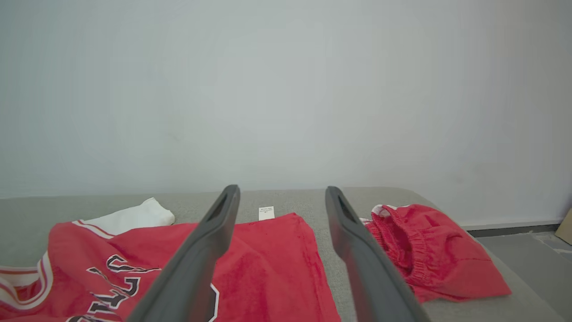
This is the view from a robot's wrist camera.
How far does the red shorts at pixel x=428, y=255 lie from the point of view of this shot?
237 millimetres
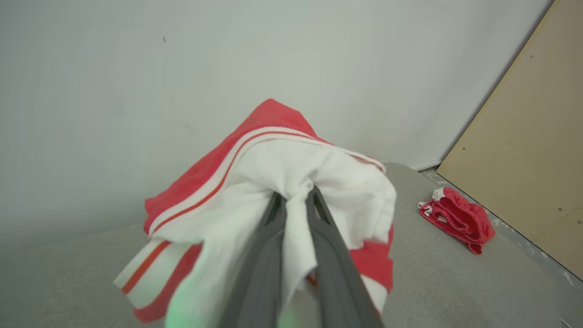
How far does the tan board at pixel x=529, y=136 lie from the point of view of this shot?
1051 millimetres
